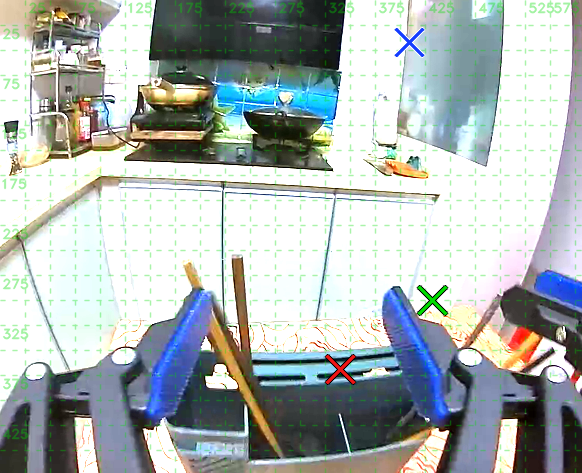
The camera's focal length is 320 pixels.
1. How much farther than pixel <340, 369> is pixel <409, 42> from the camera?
roughly 103.6 cm
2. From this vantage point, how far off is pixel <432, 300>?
roughly 109.9 cm
